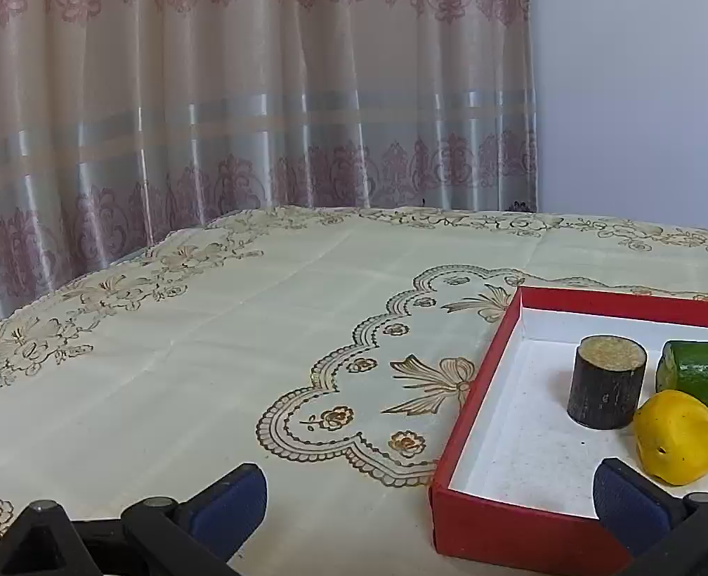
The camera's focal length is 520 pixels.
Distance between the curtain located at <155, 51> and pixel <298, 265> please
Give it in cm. Straight line: 56.8 cm.
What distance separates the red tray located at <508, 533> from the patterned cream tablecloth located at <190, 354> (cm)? Just about 26.4 cm.
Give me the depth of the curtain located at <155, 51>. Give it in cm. It's roughly 80.6 cm from the lens.
